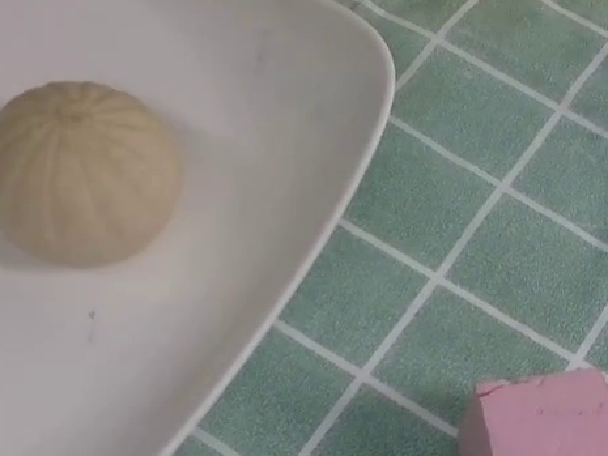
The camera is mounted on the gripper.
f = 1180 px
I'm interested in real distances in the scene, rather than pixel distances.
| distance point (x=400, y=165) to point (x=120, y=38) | 9.2 cm |
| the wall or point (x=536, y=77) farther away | Can't see any wall |
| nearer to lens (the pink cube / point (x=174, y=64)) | The pink cube |
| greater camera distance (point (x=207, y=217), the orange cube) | No orange cube in this image |
